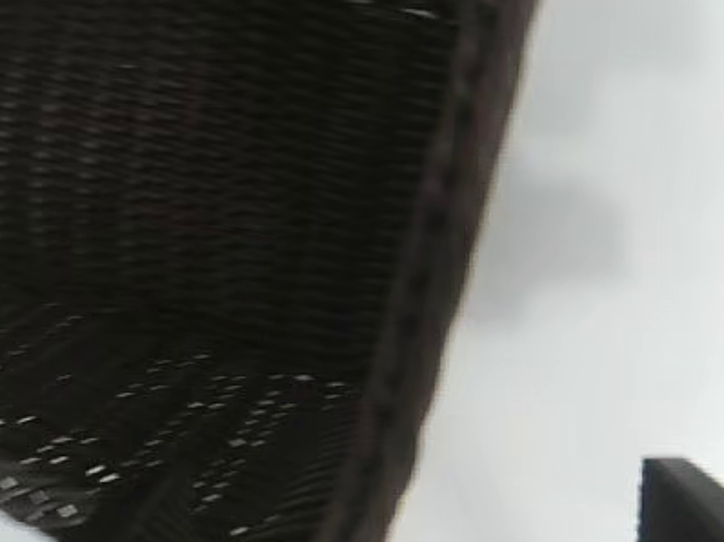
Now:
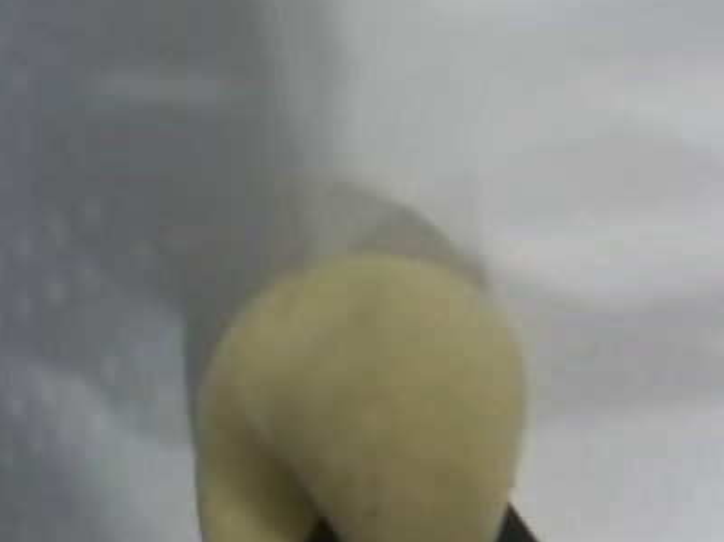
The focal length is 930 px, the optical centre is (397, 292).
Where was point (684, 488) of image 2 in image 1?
out of view
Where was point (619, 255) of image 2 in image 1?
out of view
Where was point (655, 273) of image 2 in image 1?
out of view
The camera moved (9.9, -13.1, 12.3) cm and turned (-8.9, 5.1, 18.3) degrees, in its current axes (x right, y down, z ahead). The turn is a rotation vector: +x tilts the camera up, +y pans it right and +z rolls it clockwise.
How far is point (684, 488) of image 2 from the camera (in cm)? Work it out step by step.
Same point in image 1: out of view, so can't triangulate
Depth ≈ 14.7 cm
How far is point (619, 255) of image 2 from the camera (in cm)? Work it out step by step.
Same point in image 1: out of view, so can't triangulate
Depth ≈ 14.0 cm
